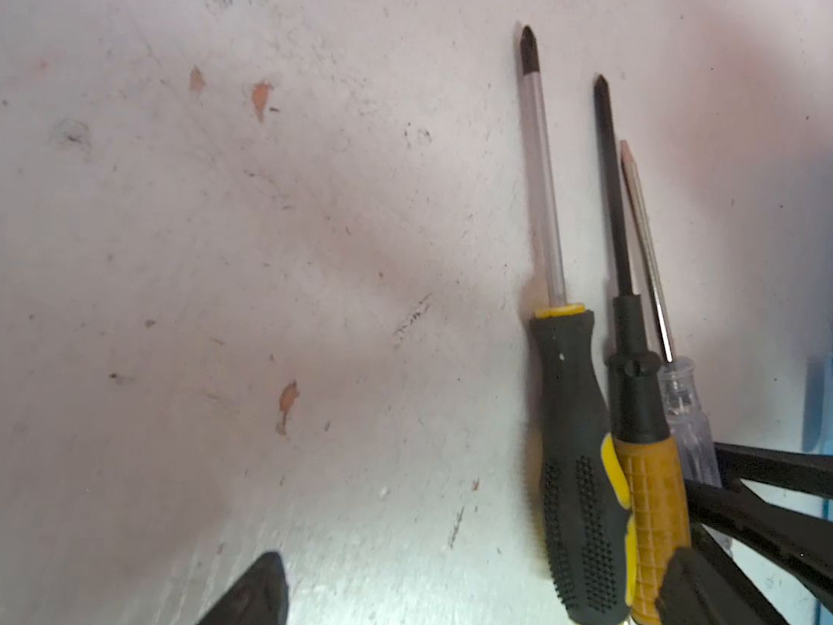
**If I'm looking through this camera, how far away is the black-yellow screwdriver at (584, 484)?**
13.5 cm

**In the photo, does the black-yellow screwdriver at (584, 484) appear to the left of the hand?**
Nope

